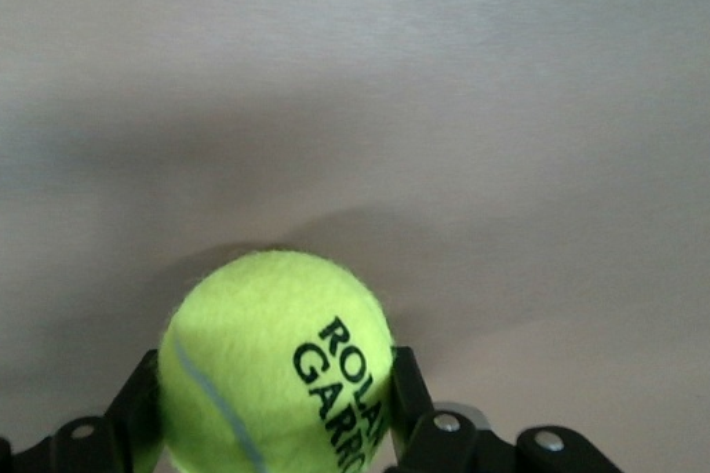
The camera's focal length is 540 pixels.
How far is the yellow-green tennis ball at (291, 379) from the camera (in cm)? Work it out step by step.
Actual size ≈ 5.6 cm
Edges: (161, 379), (389, 379)
Size in the image = 389 − 161 = 228 px
Depth = focal length × actual size ÷ size in the image = 540 × 5.6 ÷ 228 = 13.3 cm
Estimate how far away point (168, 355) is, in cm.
12.8
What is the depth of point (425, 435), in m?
0.110
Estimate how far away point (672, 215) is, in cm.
17.8
